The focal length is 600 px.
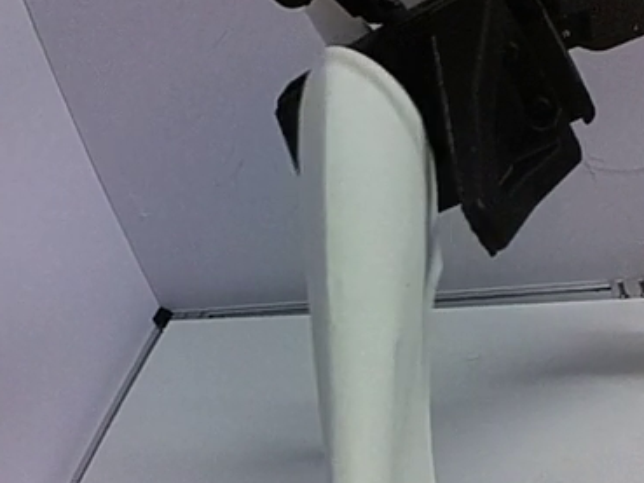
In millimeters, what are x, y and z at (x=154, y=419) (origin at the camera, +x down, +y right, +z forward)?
(220, -215, 710)

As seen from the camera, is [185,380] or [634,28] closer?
[634,28]

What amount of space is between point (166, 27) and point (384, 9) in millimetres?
531

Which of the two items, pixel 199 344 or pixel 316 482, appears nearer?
pixel 316 482

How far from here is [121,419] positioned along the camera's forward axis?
0.722 m

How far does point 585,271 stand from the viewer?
73.0 centimetres

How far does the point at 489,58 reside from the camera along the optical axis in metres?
0.158

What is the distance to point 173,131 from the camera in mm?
740

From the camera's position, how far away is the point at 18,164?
658 millimetres

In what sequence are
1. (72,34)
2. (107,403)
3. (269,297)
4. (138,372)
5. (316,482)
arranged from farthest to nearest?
(269,297) > (138,372) > (107,403) > (72,34) > (316,482)

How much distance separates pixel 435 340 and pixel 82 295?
46.0 centimetres

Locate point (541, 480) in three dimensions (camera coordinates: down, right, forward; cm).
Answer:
(22.1, 20.2, 49.4)

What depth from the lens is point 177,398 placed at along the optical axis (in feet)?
2.397

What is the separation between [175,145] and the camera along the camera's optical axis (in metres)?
0.751

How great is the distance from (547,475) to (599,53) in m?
0.442

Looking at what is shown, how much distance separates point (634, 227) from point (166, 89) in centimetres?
60.8

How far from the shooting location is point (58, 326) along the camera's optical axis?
0.700 metres

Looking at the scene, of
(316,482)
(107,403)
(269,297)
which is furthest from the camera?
(269,297)

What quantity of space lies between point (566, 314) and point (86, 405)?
62.2 centimetres

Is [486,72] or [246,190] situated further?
[246,190]

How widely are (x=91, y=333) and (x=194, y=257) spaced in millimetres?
186

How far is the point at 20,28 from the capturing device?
0.662 metres

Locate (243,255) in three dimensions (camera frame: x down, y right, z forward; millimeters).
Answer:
(19, -110, 833)
